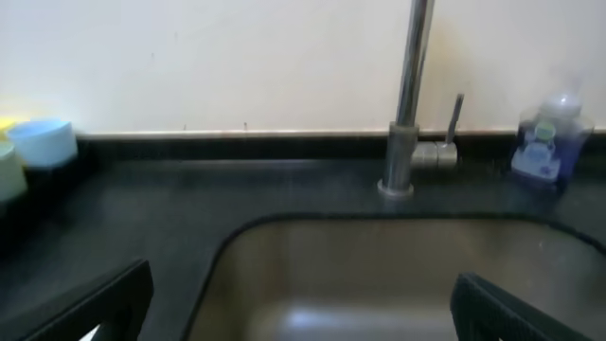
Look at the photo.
Looking at this photo, what's the depth of the blue soap bottle in centimetres? Spell it out. Answer: thirty-five centimetres
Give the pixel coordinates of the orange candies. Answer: not found
Does the faucet lie beyond 15 centimetres of the camera? Answer: yep
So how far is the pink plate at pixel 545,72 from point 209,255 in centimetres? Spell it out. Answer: pink plate not found
